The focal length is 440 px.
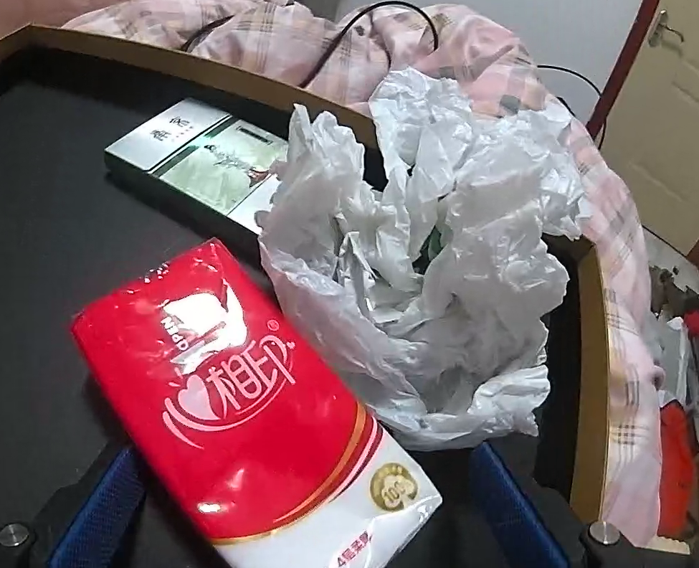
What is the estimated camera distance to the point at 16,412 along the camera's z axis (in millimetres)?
95

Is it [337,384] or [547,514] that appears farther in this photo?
[337,384]

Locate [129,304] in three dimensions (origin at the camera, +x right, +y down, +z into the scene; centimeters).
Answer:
(-5.3, 0.4, 9.8)

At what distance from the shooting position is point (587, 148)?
0.413m

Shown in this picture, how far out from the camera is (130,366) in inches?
3.59

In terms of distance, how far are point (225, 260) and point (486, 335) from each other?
73 mm

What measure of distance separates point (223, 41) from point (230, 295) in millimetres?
345

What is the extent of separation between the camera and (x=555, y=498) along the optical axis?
0.266 feet

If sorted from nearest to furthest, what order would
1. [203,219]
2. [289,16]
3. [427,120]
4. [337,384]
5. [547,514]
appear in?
1. [547,514]
2. [337,384]
3. [427,120]
4. [203,219]
5. [289,16]

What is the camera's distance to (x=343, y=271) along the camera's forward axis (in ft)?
0.384

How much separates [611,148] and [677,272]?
63.2 centimetres

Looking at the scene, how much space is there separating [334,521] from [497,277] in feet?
0.228

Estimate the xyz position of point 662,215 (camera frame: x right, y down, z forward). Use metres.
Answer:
(1.528, -0.368, 1.741)

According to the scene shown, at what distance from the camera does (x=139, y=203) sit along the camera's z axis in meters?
0.149

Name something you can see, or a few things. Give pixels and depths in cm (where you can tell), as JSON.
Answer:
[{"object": "black cable", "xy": [393, 3]}, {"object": "crumpled white plastic bag", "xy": [435, 278], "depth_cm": 11.9}]

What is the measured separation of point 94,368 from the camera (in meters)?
0.090

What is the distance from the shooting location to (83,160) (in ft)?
0.507

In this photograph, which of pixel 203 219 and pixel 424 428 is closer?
pixel 424 428
